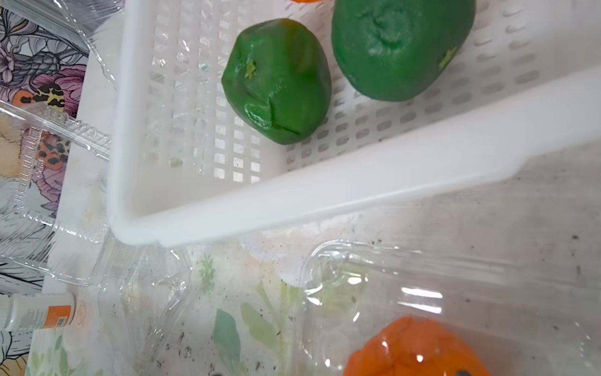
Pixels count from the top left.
**Question:** I need the depth offset of the point at <32, 176> relative to the point at <590, 362>, please. (Unit: millimeters) Reply in plain English.
**Answer:** The point at <32, 176> is more remote from the camera than the point at <590, 362> by 518 mm.

**Question:** I need the depth offset of the point at <167, 44> relative to the point at <341, 11>, please. (Unit: millimeters) Reply in plain English.
**Answer:** The point at <167, 44> is more remote from the camera than the point at <341, 11> by 75 mm.

**Question:** I need the depth offset of the point at <94, 356> relative to the point at <410, 31>, please. (Unit: millimeters) Reply in plain English.
**Answer:** The point at <94, 356> is more remote from the camera than the point at <410, 31> by 266 mm.

